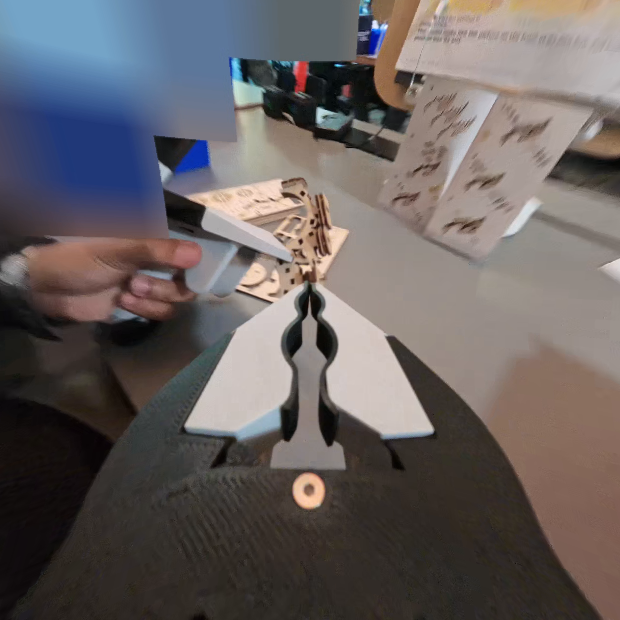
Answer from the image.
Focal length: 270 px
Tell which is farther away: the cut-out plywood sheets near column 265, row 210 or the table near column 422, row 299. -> the cut-out plywood sheets
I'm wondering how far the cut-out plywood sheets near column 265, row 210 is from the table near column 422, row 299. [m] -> 0.244 m
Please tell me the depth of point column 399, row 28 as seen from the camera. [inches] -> 13.5 in
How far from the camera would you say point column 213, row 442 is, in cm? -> 6.2 cm
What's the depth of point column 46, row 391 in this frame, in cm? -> 25.1 cm
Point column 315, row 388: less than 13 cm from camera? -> no
